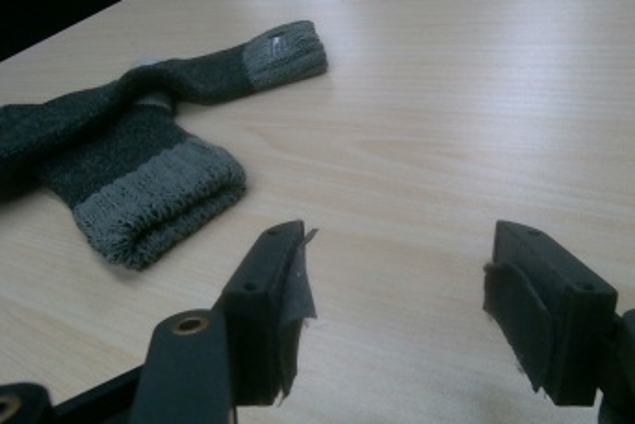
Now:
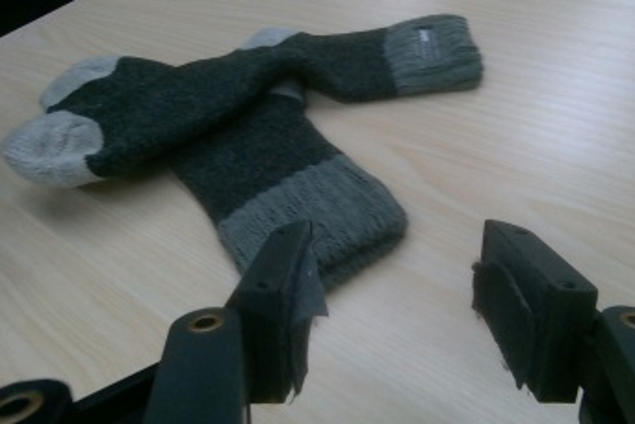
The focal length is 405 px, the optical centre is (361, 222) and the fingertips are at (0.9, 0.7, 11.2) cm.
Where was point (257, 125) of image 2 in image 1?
[122, 131]
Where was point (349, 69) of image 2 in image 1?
[212, 77]
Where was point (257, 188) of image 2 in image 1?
[115, 177]
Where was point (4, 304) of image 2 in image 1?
out of view
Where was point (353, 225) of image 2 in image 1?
[189, 181]
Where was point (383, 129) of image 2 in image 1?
[240, 117]
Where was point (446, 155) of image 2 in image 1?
[293, 125]
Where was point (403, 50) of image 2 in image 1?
[257, 53]
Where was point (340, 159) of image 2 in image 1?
[191, 139]
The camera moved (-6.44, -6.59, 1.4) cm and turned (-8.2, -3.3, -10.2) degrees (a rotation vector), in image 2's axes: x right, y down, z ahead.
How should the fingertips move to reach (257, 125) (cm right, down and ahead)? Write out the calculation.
Match in image 1: (122, 131)
Lens distortion: small
Corrected for the turn = (122, 131) rotated by (8.2, 3.3, 10.2) degrees = (166, 31)
Disparity in y = 31 - 125 = -94 px
Pixels from centre = 31 - 222 = -191 px
Depth = (focal length * move down - pixels from centre * move ahead) / disparity = (405 * (-6.59) - (-191) * 1.4) / (-94) = (-2668.95 - (-267.4)) / (-94) = -2401.55 / (-94) = 25.5 cm
Right of the camera = (x - centre x) * depth / focal length = (257 - 361) * 25.5 / 405 = -6.5 cm
Down from the camera = (y - centre y) * depth / focal length = (125 - 222) * 25.5 / 405 = -6.1 cm
From the fingertips = (right, down, depth) - fingertips = (-6.5, -6.1, 25.5) - (0.9, 0.7, 11.2) = (-7.4, -6.8, 14.3) cm
Between the fingers? no
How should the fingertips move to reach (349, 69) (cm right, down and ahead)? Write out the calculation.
Match in image 1: (212, 77)
Lens distortion: small
Corrected for the turn = (212, 77) rotated by (8.2, 3.3, 10.2) degrees = (263, -13)
Disparity in x = 263 - 349 = -86 px
Pixels from centre = 263 - 361 = -98 px
Depth = (focal length * move right - pixels from centre * move ahead) / disparity = (405 * (-6.44) - (-98) * 1.4) / (-86) = (-2608.2 - (-137.2)) / (-86) = -2471 / (-86) = 28.7 cm
Right of the camera = (x - centre x) * depth / focal length = (349 - 361) * 28.7 / 405 = -0.9 cm
Down from the camera = (y - centre y) * depth / focal length = (69 - 222) * 28.7 / 405 = -10.8 cm
From the fingertips = (right, down, depth) - fingertips = (-0.9, -10.8, 28.7) - (0.9, 0.7, 11.2) = (-1.8, -11.5, 17.5) cm
Between the fingers? no
